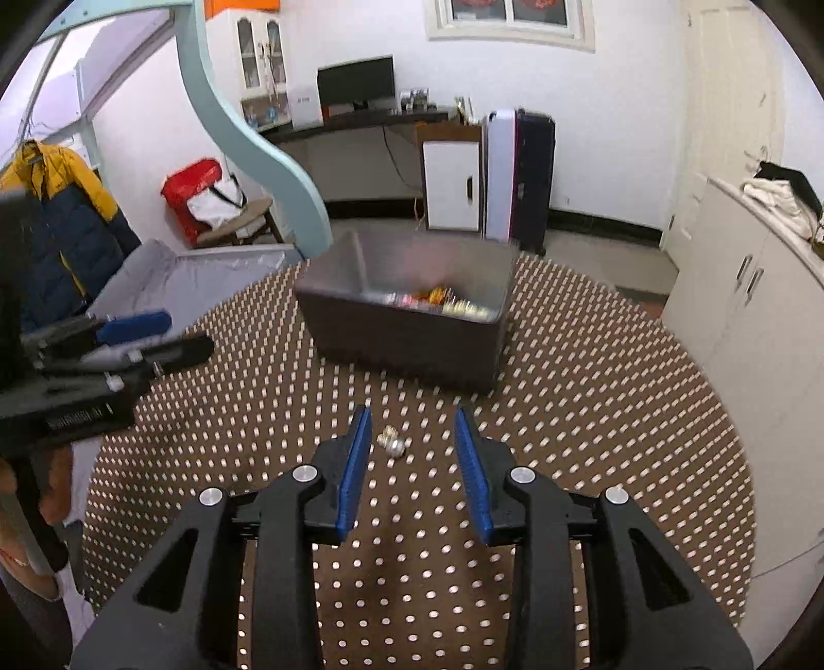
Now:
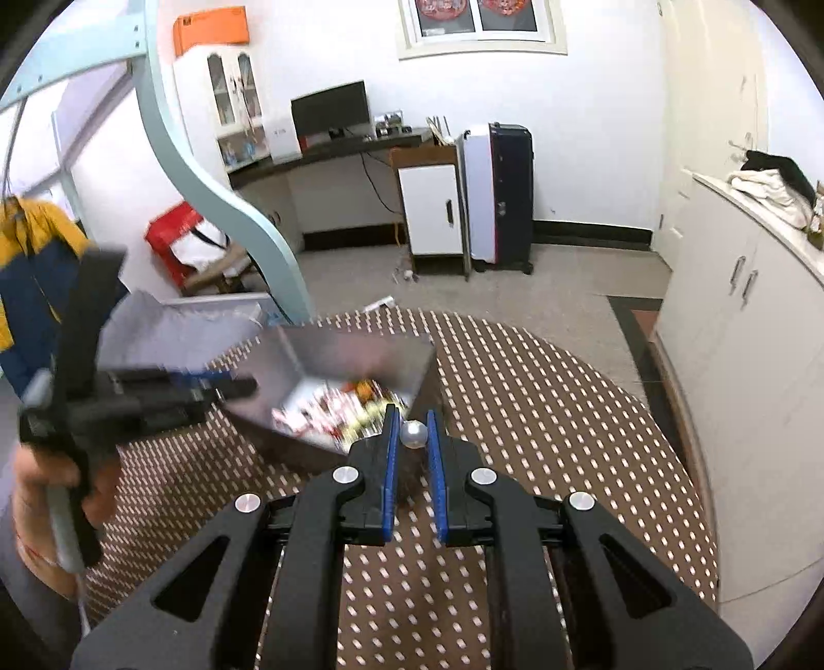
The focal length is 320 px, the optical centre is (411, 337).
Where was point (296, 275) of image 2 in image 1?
[325, 226]
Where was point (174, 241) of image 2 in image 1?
[190, 198]
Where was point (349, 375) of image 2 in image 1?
[415, 289]
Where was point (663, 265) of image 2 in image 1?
[670, 264]
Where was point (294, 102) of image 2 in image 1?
[321, 71]
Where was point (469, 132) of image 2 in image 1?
[495, 114]
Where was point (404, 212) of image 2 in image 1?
[424, 186]
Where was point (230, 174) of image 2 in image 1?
hidden
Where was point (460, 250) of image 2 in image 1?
[476, 227]
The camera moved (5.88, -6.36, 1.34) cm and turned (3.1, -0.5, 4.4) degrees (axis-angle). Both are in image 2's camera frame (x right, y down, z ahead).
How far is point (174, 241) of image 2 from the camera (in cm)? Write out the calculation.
Match in image 1: (190, 198)
Lens distortion: too large to triangulate
Depth: about 124.5 cm
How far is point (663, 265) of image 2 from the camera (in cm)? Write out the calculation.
Match in image 1: (670, 264)
Lens distortion: too large to triangulate
Depth: about 156.1 cm
